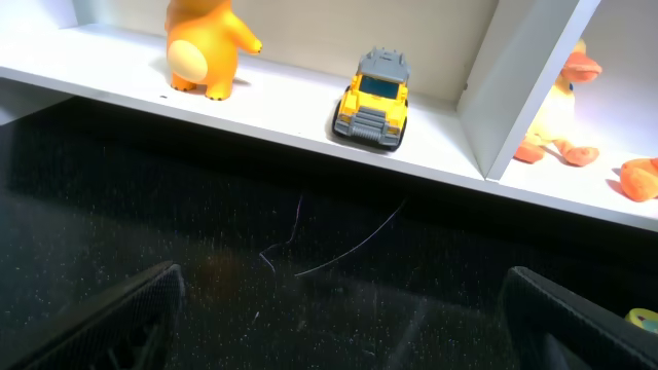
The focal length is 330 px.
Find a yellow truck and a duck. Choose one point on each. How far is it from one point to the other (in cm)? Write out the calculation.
Yellow truck: pixel (375, 98), depth: about 27.7 cm
Duck: pixel (560, 113), depth: about 33.3 cm
Difference in the image plane: about 19.6 cm
Depth difference = 33.3 - 27.7 = 5.6 cm
Distance = sqrt(difference in the image plane^2 + depth difference^2) = sqrt(19.6^2 + 5.6^2) = 20.4 cm
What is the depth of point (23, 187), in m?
0.322
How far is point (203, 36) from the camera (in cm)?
28.9
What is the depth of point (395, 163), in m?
0.298
